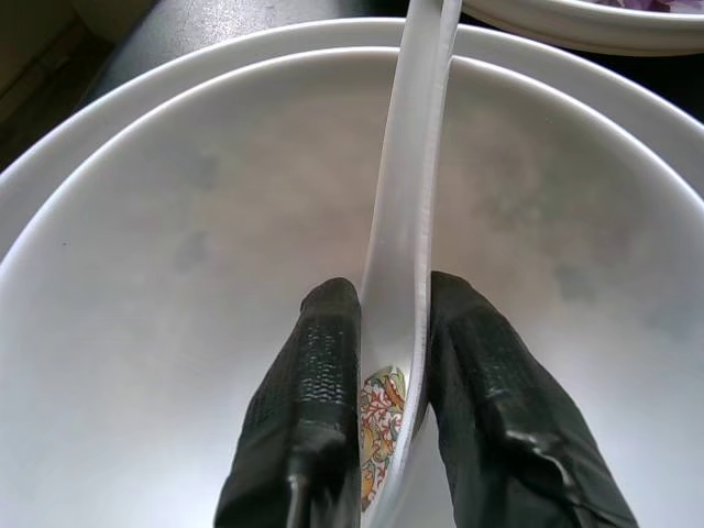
(1) Straight-line distance, pixel [431, 61] to pixel [138, 264]? [m]
Solution: 0.085 meters
(2) Straight-line distance, pixel [568, 271] to pixel [681, 433]? [m]
Solution: 0.041 meters
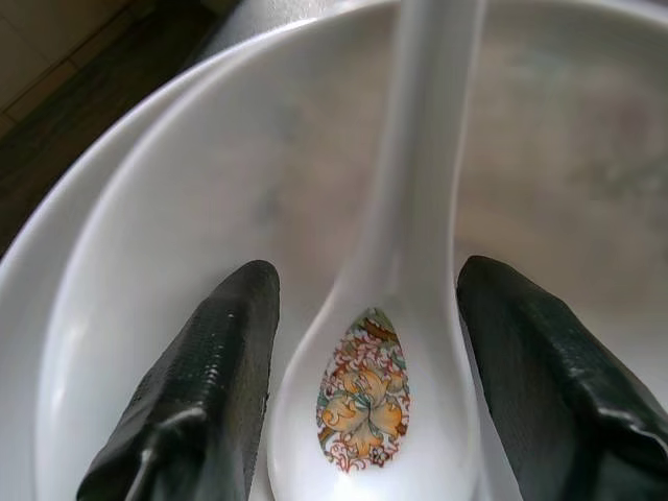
(3) Straight-line distance, pixel [187, 236] to pixel [652, 28]? [m]
Solution: 0.107 meters
(4) Straight-line distance, pixel [648, 27] to the white ceramic spoon at pixel [392, 355]? [m]
Solution: 0.088 meters
